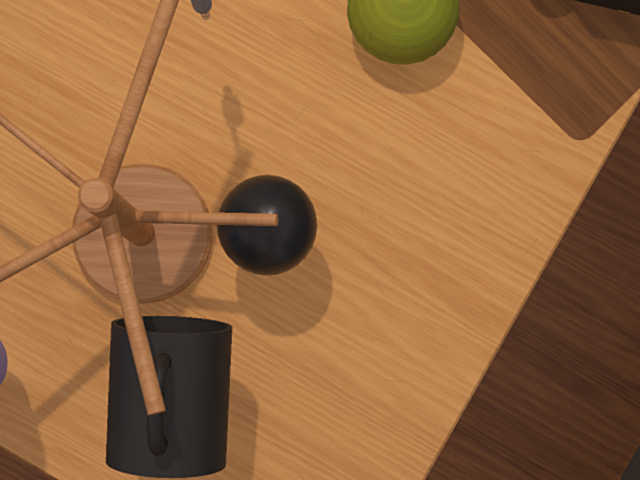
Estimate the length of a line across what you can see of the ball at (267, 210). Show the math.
Real size ≈ 6.5 cm
Endpoints: (267, 175), (267, 275)
Apparent size = 275 − 175 = 100 px
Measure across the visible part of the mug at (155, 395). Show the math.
Real size ≈ 7.5 cm
Endpoints: (108, 394), (228, 399)
Apparent size = √((228 − 108)² + (399 − 394)²) = 120 px
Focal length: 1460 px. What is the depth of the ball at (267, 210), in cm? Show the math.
Distance from the camera = focal length × real size / apparent size = 1460 × 6.5 / 100 = 94.9 cm
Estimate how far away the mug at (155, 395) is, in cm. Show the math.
Distance from the camera = focal length × real size / apparent size = 1460 × 7.5 / 120 = 91.2 cm
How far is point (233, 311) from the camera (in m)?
1.050
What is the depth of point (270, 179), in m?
0.953
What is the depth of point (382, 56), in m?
1.022
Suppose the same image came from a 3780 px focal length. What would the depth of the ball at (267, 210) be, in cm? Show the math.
Distance from the camera = focal length × real size / apparent size = 3780 × 6.5 / 100 = 245.7 cm
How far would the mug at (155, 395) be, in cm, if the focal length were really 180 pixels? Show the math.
Distance from the camera = focal length × real size / apparent size = 180 × 7.5 / 120 = 11.2 cm
